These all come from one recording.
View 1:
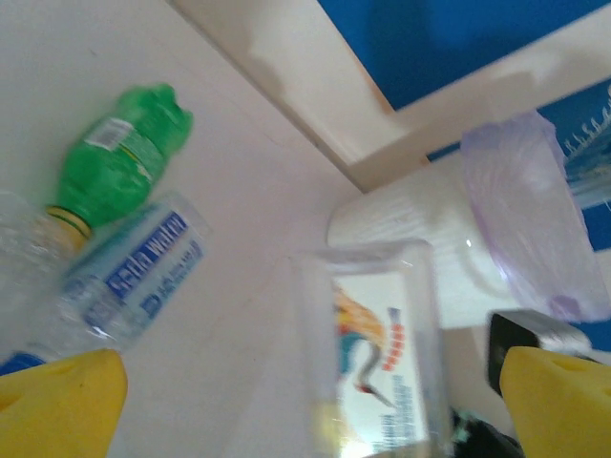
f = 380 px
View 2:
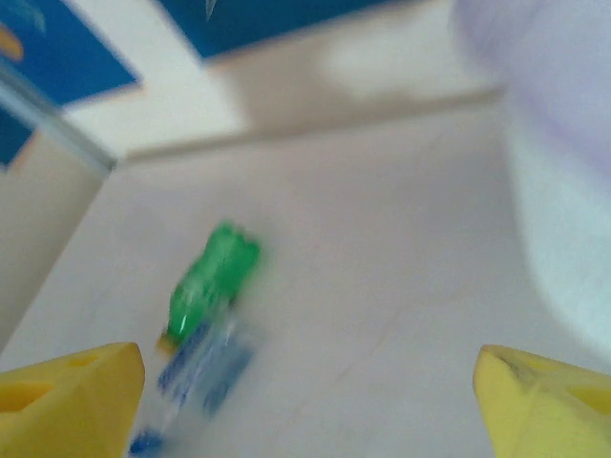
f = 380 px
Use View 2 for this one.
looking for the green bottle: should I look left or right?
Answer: Left.
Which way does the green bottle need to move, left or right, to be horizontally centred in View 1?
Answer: Right.
